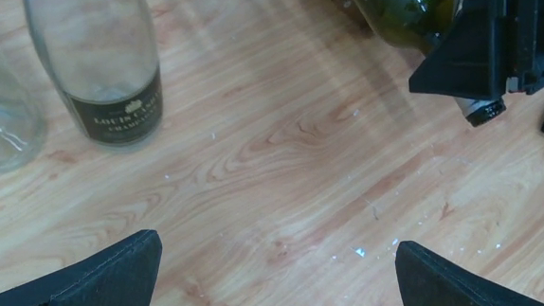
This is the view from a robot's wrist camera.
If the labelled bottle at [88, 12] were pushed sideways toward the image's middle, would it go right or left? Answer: right
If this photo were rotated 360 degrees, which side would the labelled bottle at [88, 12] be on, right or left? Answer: left
